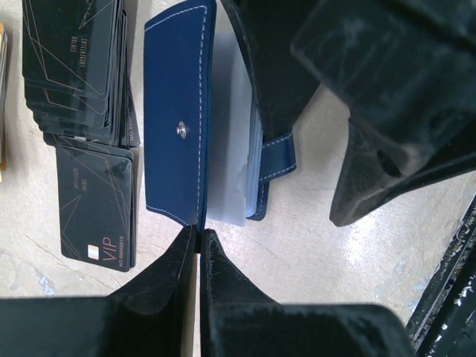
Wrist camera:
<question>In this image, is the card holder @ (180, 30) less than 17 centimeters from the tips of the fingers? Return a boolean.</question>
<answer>True</answer>
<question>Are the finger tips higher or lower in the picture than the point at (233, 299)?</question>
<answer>Higher</answer>
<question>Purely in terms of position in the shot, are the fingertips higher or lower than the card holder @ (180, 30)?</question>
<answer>Lower</answer>
